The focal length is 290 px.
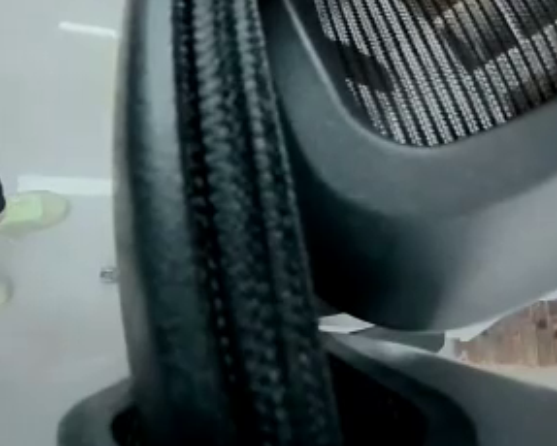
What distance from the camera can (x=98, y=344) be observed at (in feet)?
2.83

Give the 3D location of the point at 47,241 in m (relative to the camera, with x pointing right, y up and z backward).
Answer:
(-0.779, -0.079, -0.842)

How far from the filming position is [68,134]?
36.67 inches

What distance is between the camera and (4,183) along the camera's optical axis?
77.2 cm

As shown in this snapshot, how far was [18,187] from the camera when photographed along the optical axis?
802 mm

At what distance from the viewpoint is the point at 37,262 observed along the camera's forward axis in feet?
2.64

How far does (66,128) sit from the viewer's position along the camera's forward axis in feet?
3.05

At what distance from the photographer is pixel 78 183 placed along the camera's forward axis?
0.93 meters

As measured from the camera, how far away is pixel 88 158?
962mm

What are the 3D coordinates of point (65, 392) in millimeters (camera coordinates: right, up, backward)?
(-667, -554, -748)

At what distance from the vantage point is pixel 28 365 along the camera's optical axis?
70.3 cm

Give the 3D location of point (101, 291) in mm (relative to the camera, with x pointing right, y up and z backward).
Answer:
(-607, -249, -918)
